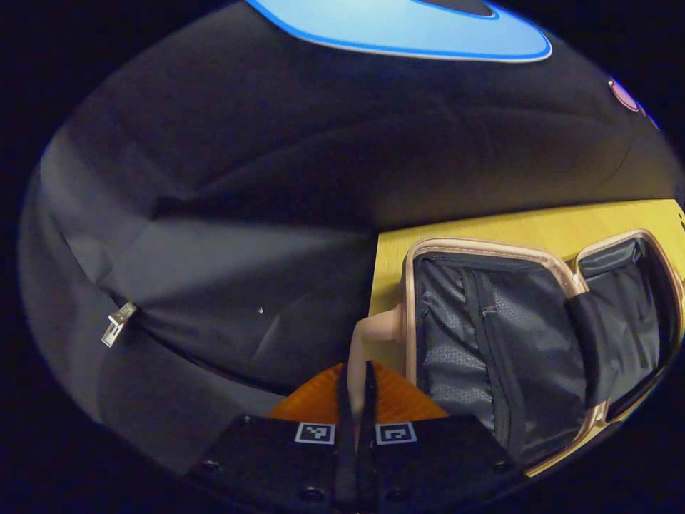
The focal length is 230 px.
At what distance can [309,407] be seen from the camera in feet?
0.269

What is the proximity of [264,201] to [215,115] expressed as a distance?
6.29 inches

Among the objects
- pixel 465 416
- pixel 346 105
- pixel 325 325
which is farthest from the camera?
pixel 325 325

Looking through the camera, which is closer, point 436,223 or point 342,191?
point 342,191

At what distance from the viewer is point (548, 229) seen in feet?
0.906

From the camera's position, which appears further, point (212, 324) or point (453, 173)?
point (212, 324)

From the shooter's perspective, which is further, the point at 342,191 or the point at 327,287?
the point at 327,287

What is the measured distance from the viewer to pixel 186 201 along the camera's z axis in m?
0.279

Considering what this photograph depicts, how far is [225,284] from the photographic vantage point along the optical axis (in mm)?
380

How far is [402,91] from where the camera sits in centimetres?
14.8

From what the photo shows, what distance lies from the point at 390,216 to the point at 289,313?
0.937 feet

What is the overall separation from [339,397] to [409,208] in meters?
0.312

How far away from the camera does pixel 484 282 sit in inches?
7.96

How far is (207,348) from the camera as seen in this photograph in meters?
0.362

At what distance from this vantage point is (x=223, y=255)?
1.183 feet

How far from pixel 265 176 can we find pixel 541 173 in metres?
0.379

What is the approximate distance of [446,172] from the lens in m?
0.252

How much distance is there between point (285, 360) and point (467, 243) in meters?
0.414

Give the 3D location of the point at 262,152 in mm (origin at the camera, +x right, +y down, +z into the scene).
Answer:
(-90, -128, 217)

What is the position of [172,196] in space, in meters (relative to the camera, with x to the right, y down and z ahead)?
(-0.254, -0.101, 0.260)

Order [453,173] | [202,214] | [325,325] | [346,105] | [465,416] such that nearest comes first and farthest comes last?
1. [465,416]
2. [346,105]
3. [453,173]
4. [202,214]
5. [325,325]

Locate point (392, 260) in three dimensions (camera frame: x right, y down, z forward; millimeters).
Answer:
(84, 7, 383)

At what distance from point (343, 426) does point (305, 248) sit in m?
0.365
